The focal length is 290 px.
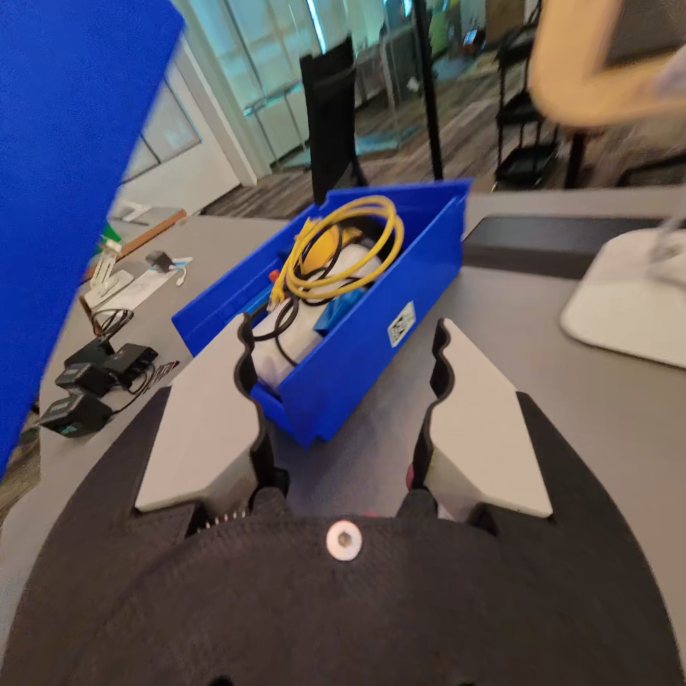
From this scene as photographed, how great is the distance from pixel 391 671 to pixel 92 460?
469 millimetres

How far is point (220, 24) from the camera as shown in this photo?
13.139 feet

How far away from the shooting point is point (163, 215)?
1.49 m

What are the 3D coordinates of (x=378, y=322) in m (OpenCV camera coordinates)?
(0.031, -0.018, 0.252)

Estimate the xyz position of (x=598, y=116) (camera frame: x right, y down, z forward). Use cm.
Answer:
(14.5, -12.8, 16.3)

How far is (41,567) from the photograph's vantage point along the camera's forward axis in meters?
0.05

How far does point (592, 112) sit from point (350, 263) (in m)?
0.21

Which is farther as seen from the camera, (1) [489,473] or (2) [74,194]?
(2) [74,194]

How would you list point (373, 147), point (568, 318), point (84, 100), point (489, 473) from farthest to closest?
point (373, 147), point (568, 318), point (84, 100), point (489, 473)

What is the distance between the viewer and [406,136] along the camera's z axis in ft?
11.04

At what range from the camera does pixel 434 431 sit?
0.245ft

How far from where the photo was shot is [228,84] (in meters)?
3.94

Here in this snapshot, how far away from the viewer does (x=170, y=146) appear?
13.420 feet

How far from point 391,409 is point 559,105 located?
9.45 inches

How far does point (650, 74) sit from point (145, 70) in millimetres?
263

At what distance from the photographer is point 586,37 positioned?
0.16m

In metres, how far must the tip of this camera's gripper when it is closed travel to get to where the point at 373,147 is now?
3.99

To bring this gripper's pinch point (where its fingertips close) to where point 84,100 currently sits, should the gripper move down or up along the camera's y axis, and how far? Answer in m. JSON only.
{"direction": "up", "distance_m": 0.100}

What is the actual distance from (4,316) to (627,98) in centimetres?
33.7

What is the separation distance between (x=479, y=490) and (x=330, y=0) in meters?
7.38

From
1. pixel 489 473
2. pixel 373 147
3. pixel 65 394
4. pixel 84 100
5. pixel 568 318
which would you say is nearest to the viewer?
pixel 489 473

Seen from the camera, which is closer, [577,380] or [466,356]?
[466,356]

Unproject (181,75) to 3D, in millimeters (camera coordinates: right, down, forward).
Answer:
(-2196, -3638, 3910)

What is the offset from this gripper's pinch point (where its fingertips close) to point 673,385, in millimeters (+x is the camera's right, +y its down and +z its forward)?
(231, 44, 48)

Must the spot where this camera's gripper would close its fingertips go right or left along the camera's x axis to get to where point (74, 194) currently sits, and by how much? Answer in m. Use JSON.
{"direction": "left", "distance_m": 0.135}

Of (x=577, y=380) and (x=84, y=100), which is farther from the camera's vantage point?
(x=577, y=380)

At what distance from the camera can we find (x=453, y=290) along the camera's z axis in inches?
13.54
